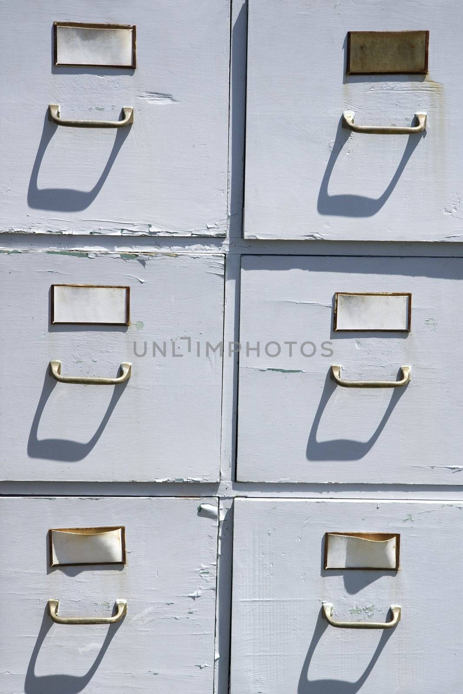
What is the distance between the camera and the drawer handle near (384, 128)?
=> 95 centimetres.
How far back from the lens is the surface at (399, 108)?
=> 96 centimetres.
How far does the camera sit from the surface at (307, 207)?
=> 96 centimetres.
What is the distance between the camera and the white label card near (94, 45)?
=> 94 centimetres.
What's the distance between the metal drawer pull near (90, 123) and the white label card near (94, 45)?
=> 8 centimetres.
Guess how far the metal drawer pull near (90, 123) is from the lens.
=> 94 centimetres.
